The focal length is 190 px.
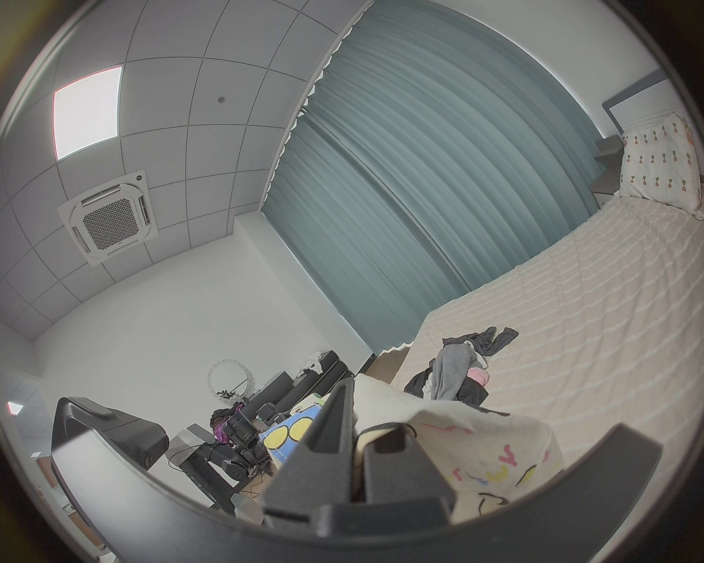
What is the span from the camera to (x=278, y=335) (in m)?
2.412

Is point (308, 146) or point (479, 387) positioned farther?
point (308, 146)

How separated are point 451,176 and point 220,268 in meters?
2.958

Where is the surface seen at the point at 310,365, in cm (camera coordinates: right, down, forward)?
(-51.2, 104.1, 220.1)

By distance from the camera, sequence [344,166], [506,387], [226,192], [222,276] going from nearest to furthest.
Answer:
[506,387] < [344,166] < [226,192] < [222,276]

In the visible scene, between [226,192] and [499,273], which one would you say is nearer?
[499,273]

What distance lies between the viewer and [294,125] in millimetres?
1776

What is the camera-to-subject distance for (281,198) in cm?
241.9

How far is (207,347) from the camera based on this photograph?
6.129 ft

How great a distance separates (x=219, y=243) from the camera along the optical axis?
253.4cm

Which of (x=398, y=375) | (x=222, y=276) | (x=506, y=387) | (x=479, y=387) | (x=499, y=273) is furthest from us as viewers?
(x=222, y=276)

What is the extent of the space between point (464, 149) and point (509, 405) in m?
1.550

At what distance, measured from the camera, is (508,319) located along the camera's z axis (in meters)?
0.711

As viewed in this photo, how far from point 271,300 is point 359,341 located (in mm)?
1382

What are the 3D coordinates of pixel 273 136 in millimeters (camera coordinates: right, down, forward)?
(-912, -1699, 1778)

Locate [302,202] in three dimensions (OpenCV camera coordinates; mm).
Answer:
(-607, -986, 2218)

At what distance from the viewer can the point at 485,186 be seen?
1121 mm

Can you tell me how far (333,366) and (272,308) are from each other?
3.775 ft

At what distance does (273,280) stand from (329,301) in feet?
2.771

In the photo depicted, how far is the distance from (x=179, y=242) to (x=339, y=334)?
2567 millimetres

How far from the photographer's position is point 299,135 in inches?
71.30

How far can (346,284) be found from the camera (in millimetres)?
2380

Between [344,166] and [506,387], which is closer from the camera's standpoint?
[506,387]
